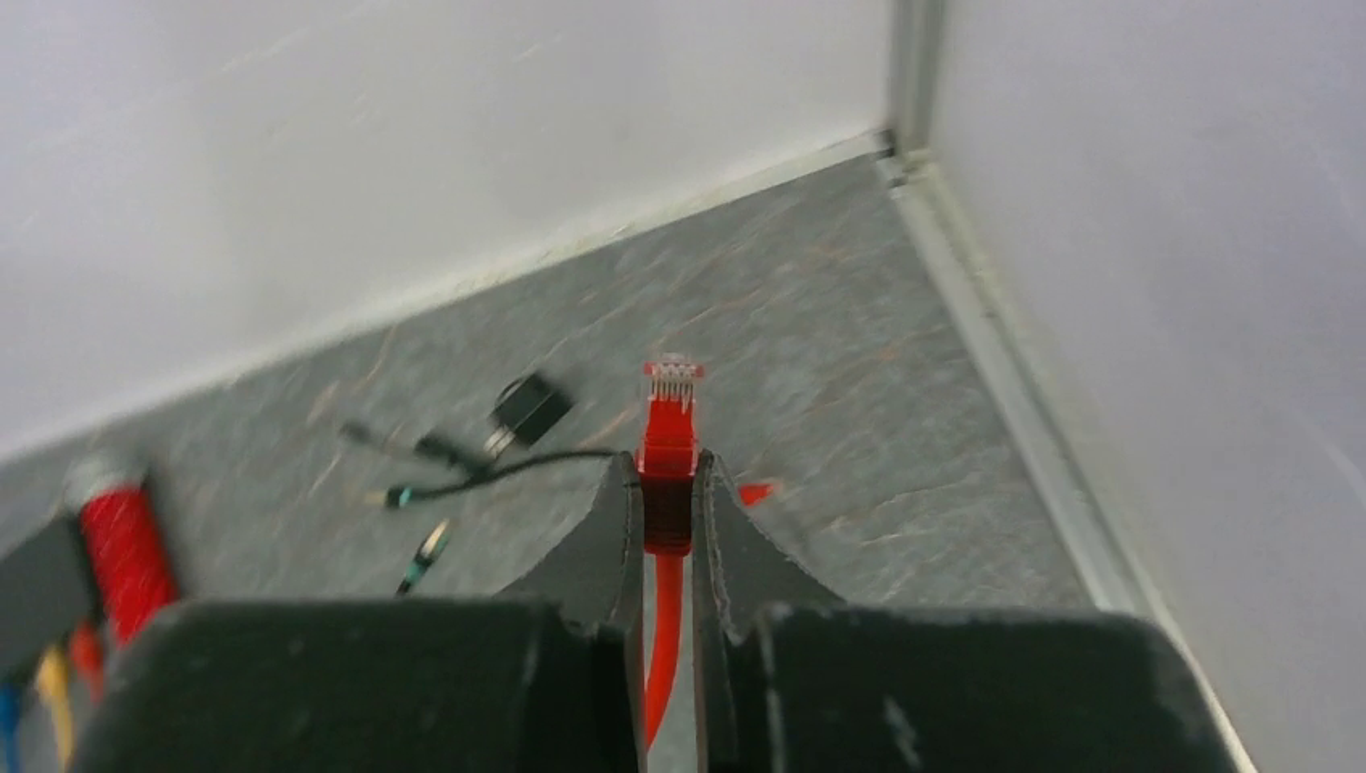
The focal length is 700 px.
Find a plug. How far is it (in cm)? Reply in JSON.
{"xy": [533, 406], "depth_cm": 49.8}
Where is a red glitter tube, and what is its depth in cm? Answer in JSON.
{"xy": [107, 495], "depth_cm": 55.0}
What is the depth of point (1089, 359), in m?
0.406
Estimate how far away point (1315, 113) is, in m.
0.218
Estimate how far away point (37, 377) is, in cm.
57.4
